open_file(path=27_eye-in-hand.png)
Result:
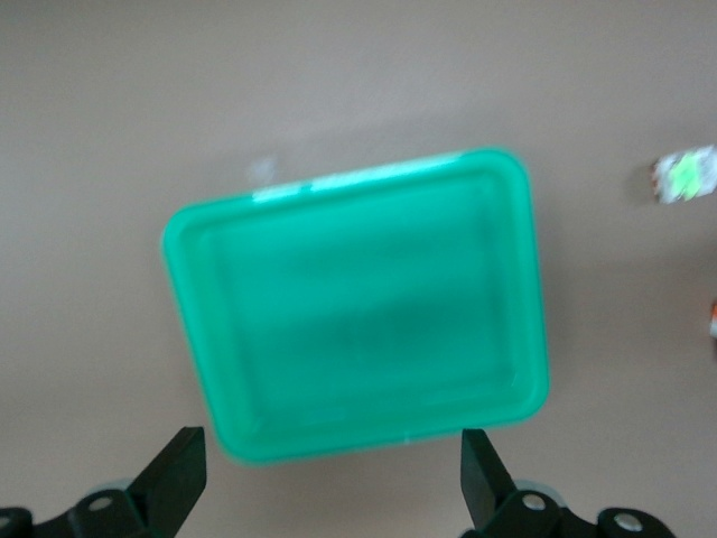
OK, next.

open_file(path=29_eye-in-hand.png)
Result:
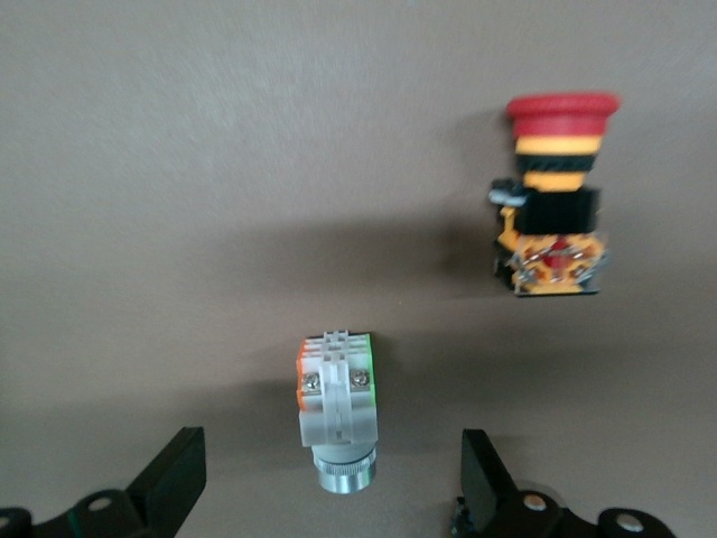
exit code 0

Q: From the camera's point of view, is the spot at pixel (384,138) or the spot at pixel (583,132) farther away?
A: The spot at pixel (384,138).
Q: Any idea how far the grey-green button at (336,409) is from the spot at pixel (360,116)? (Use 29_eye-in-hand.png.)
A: 113 millimetres.
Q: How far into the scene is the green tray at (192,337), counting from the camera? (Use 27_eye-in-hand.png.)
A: 399 millimetres.
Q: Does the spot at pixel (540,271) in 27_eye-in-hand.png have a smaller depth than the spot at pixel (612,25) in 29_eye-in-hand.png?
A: No.
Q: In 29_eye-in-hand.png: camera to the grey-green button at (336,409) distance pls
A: 162 millimetres.
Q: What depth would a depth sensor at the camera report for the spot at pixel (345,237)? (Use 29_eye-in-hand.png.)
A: 182 millimetres.
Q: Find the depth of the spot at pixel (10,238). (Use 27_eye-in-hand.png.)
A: 423 millimetres.
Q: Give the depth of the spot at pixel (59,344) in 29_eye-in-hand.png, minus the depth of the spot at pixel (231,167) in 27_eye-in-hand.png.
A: -215 millimetres.
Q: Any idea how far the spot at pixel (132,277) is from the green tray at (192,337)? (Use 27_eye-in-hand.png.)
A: 97 millimetres.
